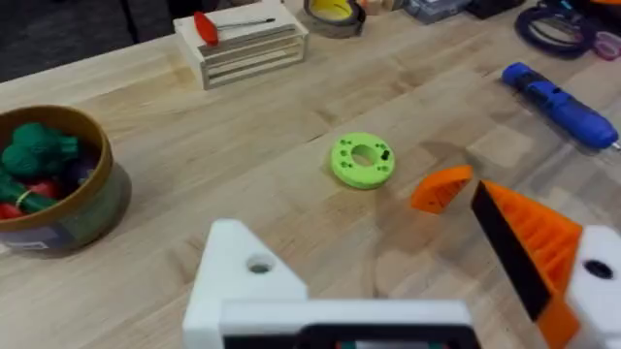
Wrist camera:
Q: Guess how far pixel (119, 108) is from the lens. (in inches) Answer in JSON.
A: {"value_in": 19.9}
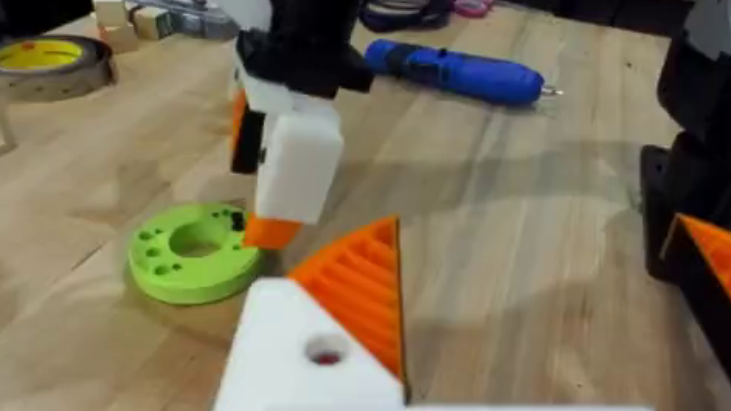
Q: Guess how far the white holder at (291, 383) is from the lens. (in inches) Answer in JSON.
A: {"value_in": 4.9}
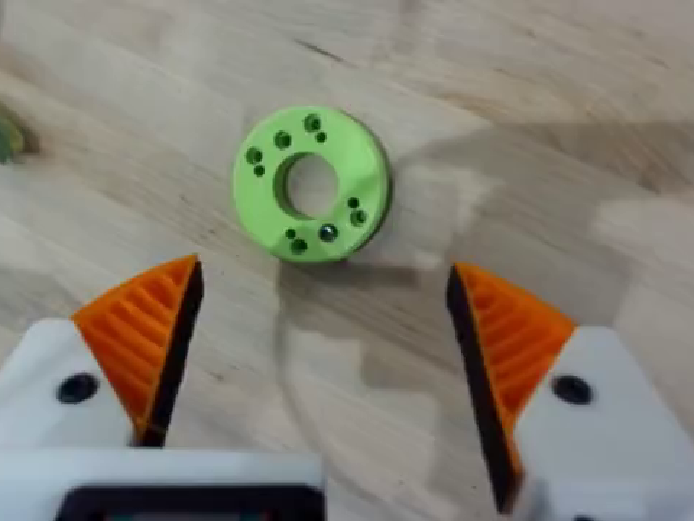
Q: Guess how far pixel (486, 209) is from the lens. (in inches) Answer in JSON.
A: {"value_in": 11.6}
